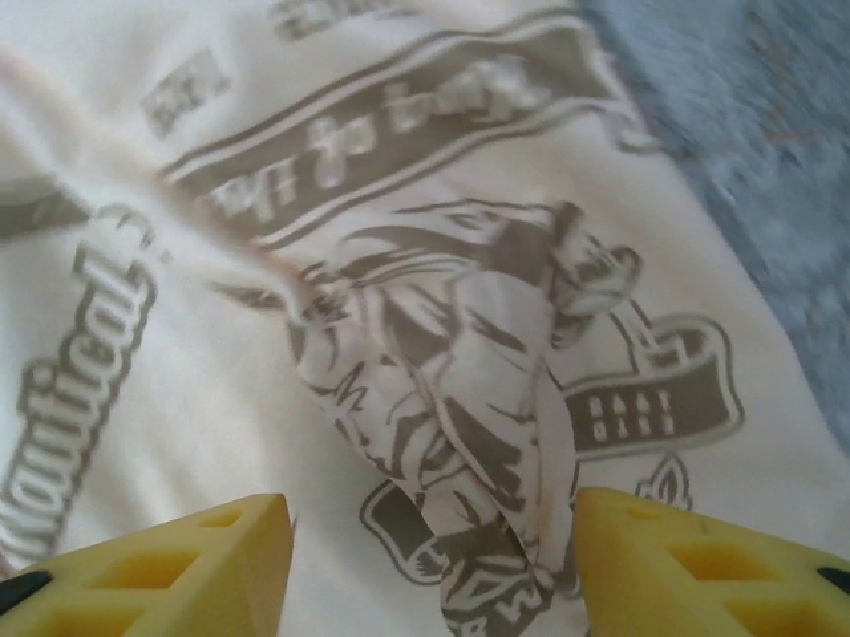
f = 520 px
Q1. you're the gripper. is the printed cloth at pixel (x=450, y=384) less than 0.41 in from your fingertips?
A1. no

